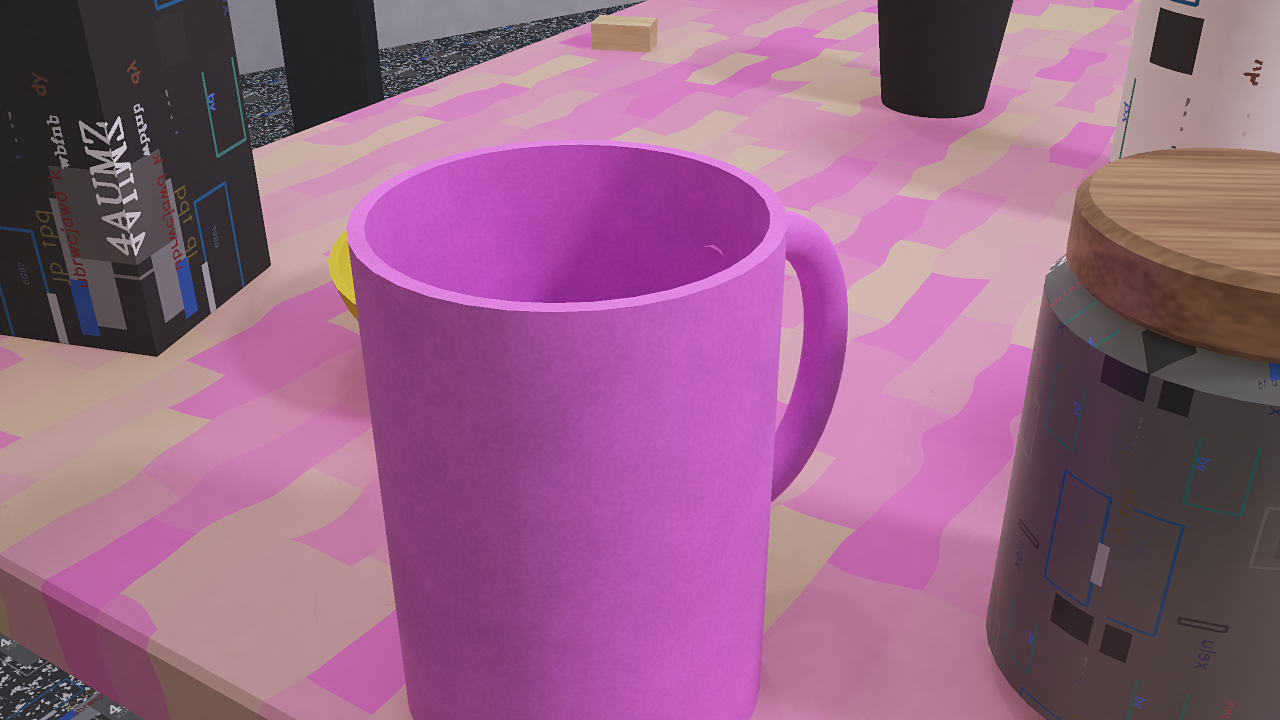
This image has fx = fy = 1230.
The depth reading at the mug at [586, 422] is 19 centimeters.
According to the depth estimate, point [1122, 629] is 23 centimeters from the camera.
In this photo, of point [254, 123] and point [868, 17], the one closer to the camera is point [868, 17].
